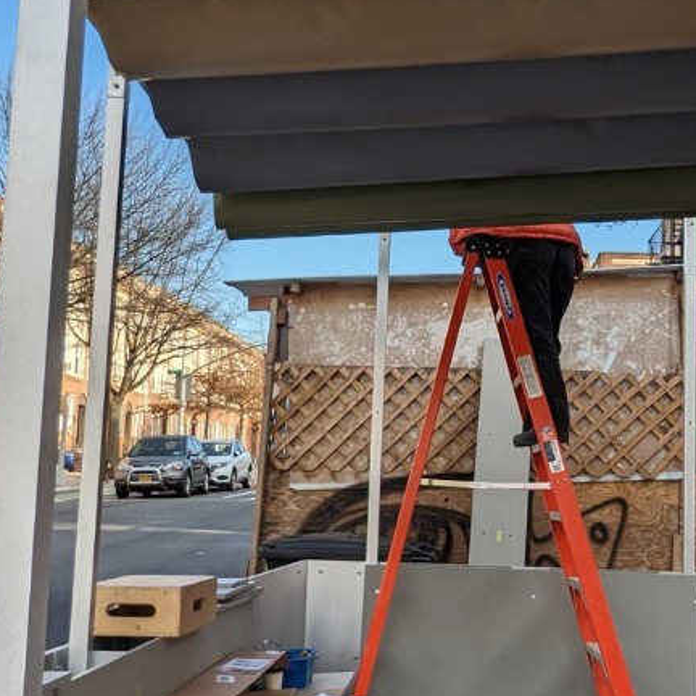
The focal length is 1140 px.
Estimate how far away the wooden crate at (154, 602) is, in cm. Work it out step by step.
Edges: (94, 605), (217, 605)
True span ≈ 36.0 cm
Apparent span = 217 − 94 = 123 px
Depth = focal length × true span / apparent span = 1140 × 36.0 / 123 = 333.7 cm
